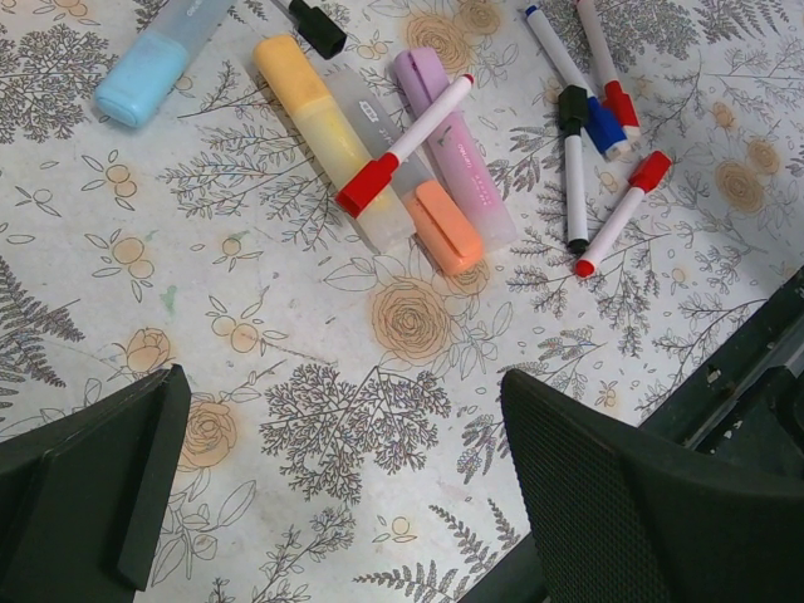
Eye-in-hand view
Would the orange highlighter @ x=447, y=235 survive a crop that discards everything to the right of the gripper?
a: yes
b: no
=> b
Select false or true: in the wrist camera view, the gripper is to the right of the orange highlighter @ x=447, y=235.
a: false
b: true
=> a
